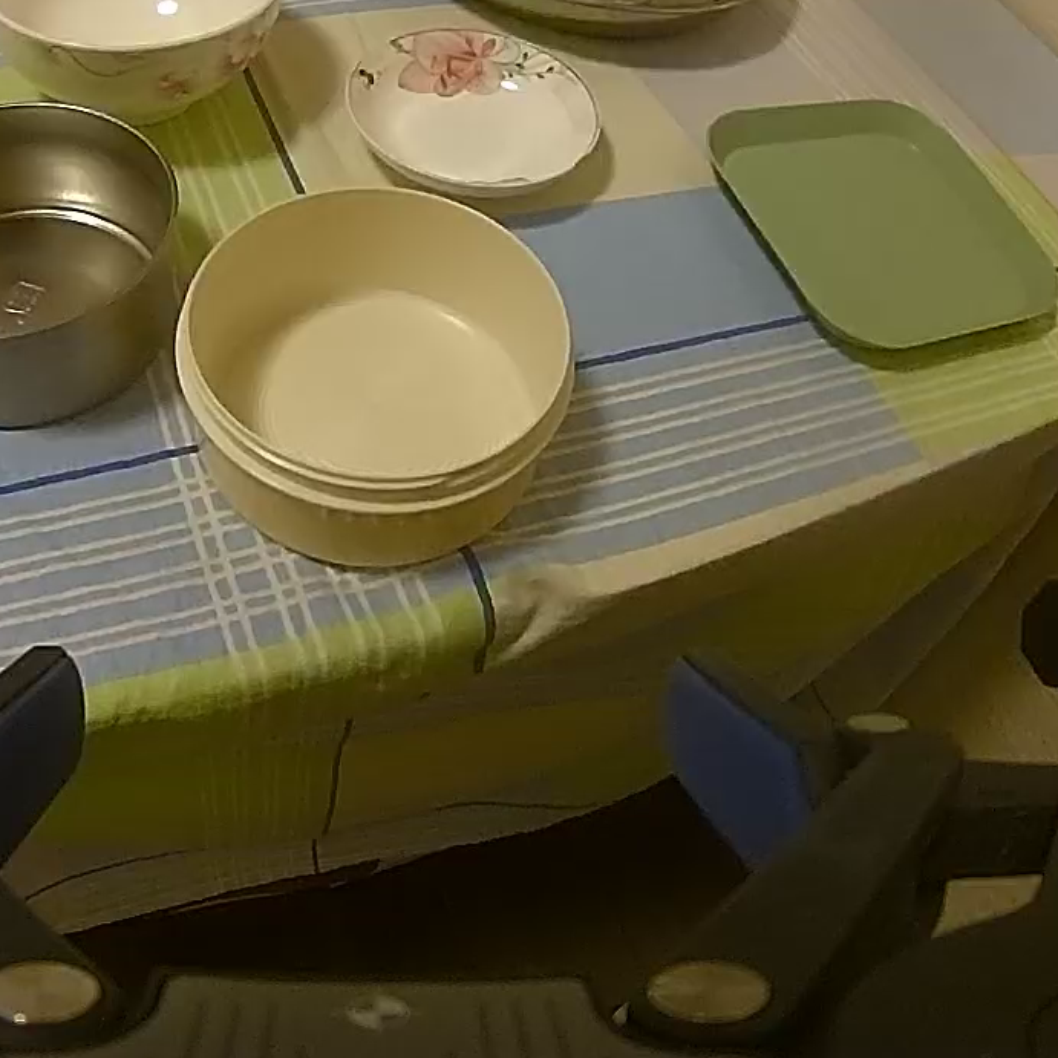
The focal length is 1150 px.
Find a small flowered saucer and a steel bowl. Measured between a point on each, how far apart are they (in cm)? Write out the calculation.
Small flowered saucer: at (475, 124), depth ≈ 47.7 cm
Steel bowl: at (11, 262), depth ≈ 40.6 cm
Gap in the image plane ≈ 18.8 cm
Depth gap = 47.7 - 40.6 = 7.1 cm
Straight-line distance = sqrt(gap in the image plane^2 + depth gap^2) = sqrt(18.8^2 + 7.1^2) = 20.1 cm
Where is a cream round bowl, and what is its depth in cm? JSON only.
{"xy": [374, 374], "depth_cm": 38.7}
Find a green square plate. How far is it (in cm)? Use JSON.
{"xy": [884, 224], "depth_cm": 46.4}
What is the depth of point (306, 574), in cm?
34.3
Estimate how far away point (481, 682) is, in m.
0.377
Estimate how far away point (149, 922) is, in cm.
82.4
